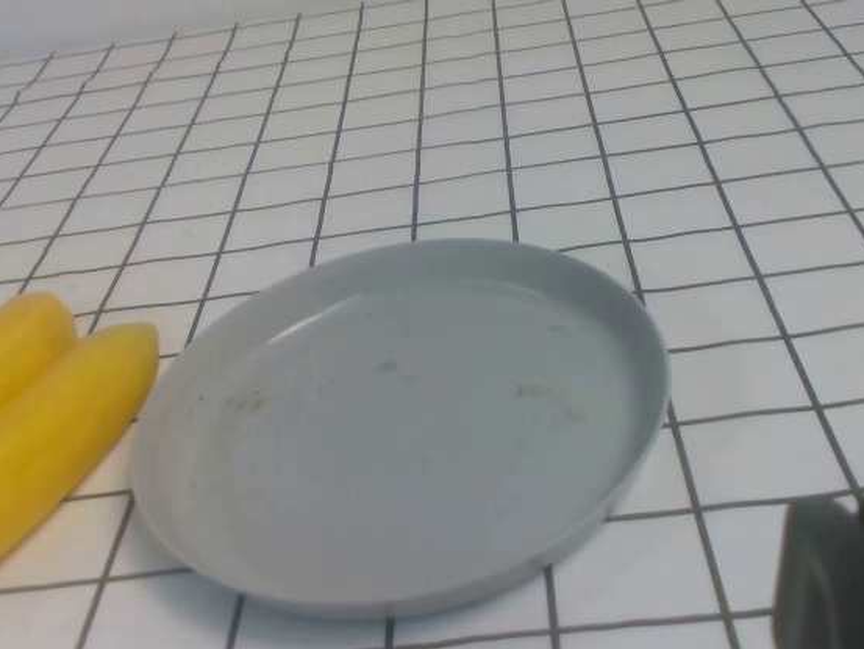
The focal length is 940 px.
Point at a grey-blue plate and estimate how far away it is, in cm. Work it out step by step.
Pixel: (403, 432)
Opposite edges: (130, 469), (669, 392)
Size in pixels = sqrt((669 - 130)^2 + (469 - 392)^2) = 544 px
Actual size: about 18.9 cm
Distance from the camera = focal length * actual size / size in pixels = 940 * 18.9 / 544 = 32.7 cm
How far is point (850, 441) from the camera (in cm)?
32.3
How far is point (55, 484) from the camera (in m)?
0.33
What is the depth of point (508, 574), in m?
0.28
